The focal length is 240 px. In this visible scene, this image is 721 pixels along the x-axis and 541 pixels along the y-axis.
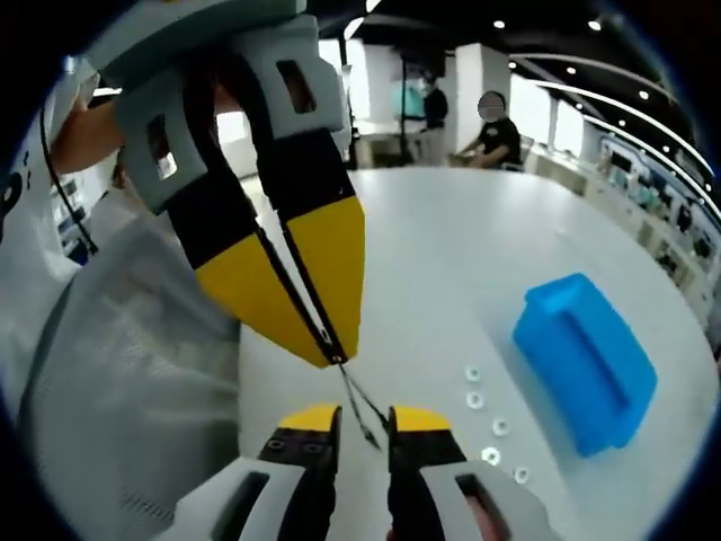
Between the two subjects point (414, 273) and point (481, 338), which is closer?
point (481, 338)

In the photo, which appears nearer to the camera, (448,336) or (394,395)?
(394,395)

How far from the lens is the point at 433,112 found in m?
1.621

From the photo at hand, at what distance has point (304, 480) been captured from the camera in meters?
0.047

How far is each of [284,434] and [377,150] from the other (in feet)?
8.727

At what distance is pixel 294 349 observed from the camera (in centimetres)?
6.8

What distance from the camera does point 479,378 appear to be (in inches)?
6.97

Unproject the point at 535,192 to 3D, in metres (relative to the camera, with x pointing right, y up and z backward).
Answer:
(0.553, 0.307, -0.575)

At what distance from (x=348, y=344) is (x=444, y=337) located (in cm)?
16.1

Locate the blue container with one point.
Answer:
(586,362)

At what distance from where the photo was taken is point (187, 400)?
0.137 metres

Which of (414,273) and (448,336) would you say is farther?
(414,273)

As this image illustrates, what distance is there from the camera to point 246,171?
324.3 centimetres

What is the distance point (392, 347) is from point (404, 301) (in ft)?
0.196

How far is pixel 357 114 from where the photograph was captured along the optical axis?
2.961 metres

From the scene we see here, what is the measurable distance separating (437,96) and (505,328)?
2.289 metres

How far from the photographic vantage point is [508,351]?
0.634 ft

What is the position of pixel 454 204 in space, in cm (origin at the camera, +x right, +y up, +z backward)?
(18.8, 17.1, -44.7)
